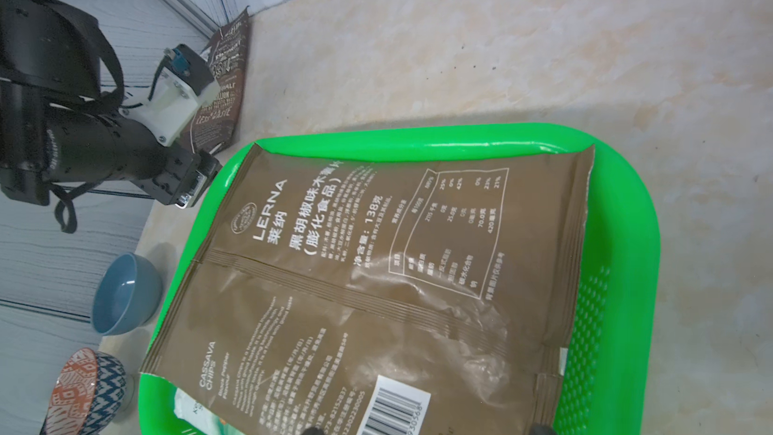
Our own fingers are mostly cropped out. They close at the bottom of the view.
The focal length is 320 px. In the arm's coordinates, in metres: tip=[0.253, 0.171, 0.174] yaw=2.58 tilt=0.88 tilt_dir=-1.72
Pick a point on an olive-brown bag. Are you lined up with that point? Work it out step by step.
Olive-brown bag: pixel (374, 285)
Going straight down, the gripper lands at: (493, 407)
Offset right in the picture ≈ -0.064 m
Offset up in the picture ≈ 0.060 m
Picture right, in the arm's axes = (cos(yaw), sin(yaw)) = (cos(2.58), sin(2.58)) = (-0.846, 0.533)
Picture up, in the arm's axes = (-sin(yaw), cos(yaw)) = (-0.533, -0.846)
Move = offset right * picture right + offset up * picture up = -0.064 * (-0.846, 0.533) + 0.060 * (-0.533, -0.846) = (0.022, -0.085) m
New position = tip + move = (0.253, 0.171) + (0.022, -0.085) = (0.275, 0.086) m
Length of the move = sqrt(0.022^2 + (-0.085)^2) = 0.088 m
Lined up (within 0.02 m)? 0.088 >= 0.02, so no
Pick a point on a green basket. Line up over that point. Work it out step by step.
Green basket: pixel (632, 255)
Going straight down, the gripper lands at: (493, 407)
Offset right in the picture ≈ 0.070 m
Offset up in the picture ≈ 0.064 m
Picture right, in the arm's axes = (cos(yaw), sin(yaw)) = (cos(2.58), sin(2.58)) = (-0.846, 0.533)
Picture up, in the arm's axes = (-sin(yaw), cos(yaw)) = (-0.533, -0.846)
Move = offset right * picture right + offset up * picture up = 0.070 * (-0.846, 0.533) + 0.064 * (-0.533, -0.846) = (-0.093, -0.017) m
New position = tip + move = (0.253, 0.171) + (-0.093, -0.017) = (0.160, 0.154) m
Length of the move = sqrt((-0.093)^2 + (-0.017)^2) = 0.095 m
Lined up to begin with (within 0.02 m)? 0.095 >= 0.02, so no
